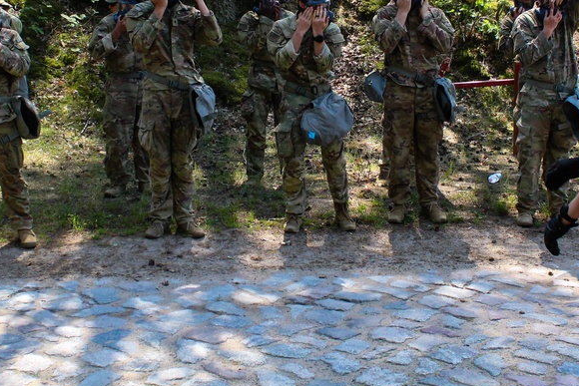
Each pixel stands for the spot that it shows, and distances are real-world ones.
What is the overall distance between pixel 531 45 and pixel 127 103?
4.40 m

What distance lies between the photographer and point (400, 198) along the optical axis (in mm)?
8592

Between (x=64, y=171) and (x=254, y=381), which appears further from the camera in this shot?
(x=64, y=171)

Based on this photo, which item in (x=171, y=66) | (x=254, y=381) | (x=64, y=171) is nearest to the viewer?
(x=254, y=381)

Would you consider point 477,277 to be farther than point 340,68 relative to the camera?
No

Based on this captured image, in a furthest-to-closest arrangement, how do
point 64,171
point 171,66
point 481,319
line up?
point 64,171 > point 171,66 > point 481,319

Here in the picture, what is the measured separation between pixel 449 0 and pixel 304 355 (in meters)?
9.29

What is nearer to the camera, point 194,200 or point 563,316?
point 563,316

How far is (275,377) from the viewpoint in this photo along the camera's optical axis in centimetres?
510

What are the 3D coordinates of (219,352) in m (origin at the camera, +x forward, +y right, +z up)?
(5.46, -0.48, -1.09)

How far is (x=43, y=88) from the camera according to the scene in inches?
451

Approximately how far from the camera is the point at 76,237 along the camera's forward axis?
313 inches

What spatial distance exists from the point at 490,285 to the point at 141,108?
12.4 feet

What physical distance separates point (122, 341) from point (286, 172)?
10.1 ft

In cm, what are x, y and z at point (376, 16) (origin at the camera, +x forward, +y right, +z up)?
(831, 89, 182)

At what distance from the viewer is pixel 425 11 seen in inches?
323

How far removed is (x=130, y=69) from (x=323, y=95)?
2.45 metres

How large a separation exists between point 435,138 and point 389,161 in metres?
0.56

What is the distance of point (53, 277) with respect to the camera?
700 centimetres

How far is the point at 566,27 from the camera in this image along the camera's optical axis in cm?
829

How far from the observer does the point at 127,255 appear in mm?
7520

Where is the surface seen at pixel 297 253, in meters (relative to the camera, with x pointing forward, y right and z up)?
(7.67, 0.08, -0.58)

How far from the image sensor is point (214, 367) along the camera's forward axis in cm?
523
